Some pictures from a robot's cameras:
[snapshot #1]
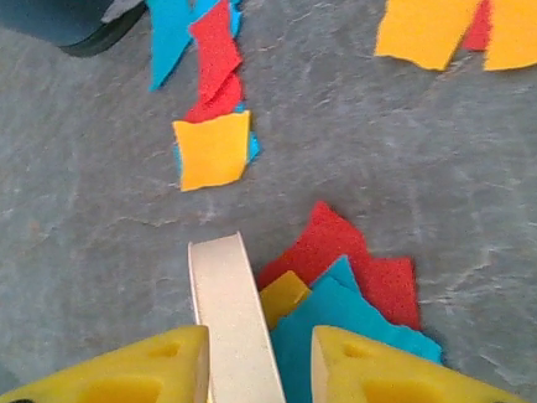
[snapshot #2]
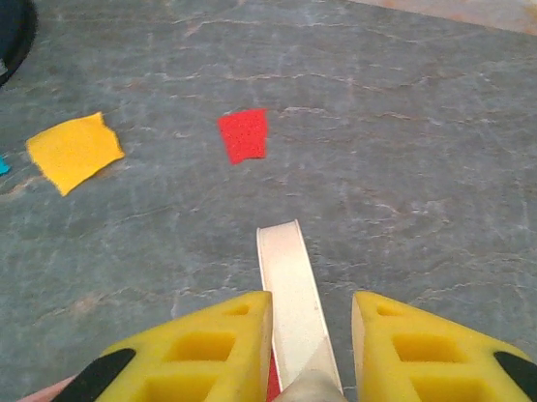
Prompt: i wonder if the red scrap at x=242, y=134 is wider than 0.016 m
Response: yes

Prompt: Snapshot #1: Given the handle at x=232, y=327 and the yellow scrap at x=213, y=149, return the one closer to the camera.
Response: the handle

